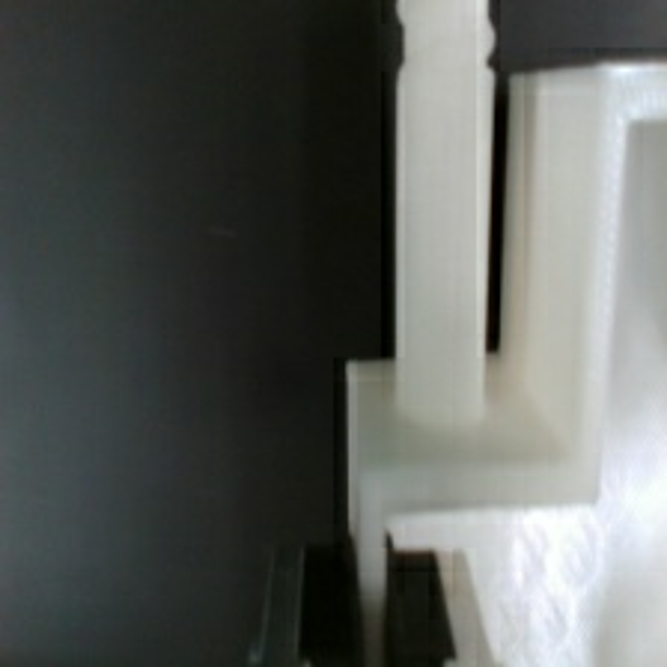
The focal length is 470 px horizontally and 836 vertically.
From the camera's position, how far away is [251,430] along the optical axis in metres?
0.109

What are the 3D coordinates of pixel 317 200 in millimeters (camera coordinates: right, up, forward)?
(-5, 16, 102)

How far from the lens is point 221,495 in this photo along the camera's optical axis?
0.112m

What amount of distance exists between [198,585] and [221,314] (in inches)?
1.53

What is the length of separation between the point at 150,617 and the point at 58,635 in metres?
0.024

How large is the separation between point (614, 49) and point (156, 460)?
11.2cm

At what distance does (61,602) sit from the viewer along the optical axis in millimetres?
116

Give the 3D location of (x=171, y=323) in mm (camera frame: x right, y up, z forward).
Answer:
(-38, 1, 106)

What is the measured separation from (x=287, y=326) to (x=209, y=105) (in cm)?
3.1

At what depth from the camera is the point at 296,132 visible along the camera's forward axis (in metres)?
0.100

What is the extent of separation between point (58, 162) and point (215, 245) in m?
0.035

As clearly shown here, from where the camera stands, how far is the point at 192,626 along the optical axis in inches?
4.58

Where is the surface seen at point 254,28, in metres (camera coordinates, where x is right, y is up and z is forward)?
(-0.017, 0.035, 0.097)

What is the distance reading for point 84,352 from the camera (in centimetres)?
10.7

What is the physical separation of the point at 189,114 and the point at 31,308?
0.146 ft

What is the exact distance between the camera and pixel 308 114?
9.9 cm

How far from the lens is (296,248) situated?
103mm

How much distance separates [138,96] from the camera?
0.100 m
